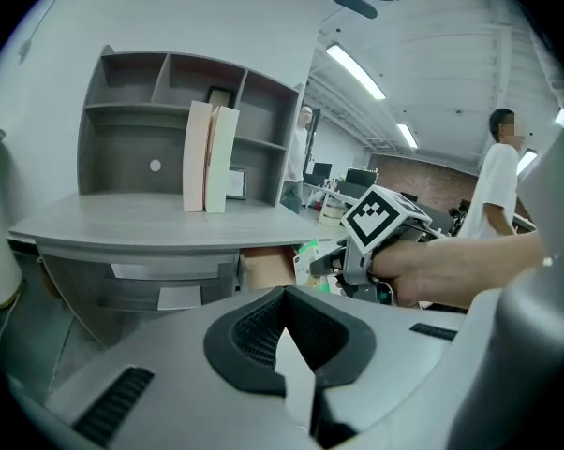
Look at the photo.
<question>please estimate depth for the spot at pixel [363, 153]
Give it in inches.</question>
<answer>160.6 inches</answer>
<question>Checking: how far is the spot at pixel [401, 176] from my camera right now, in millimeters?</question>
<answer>3587 millimeters</answer>
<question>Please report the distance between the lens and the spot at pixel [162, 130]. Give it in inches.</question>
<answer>16.3 inches</answer>
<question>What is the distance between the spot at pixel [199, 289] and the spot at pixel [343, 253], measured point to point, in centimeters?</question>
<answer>71.0 centimeters</answer>
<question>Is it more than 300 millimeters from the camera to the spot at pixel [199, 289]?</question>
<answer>yes</answer>
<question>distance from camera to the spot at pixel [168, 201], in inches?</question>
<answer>17.0 inches</answer>
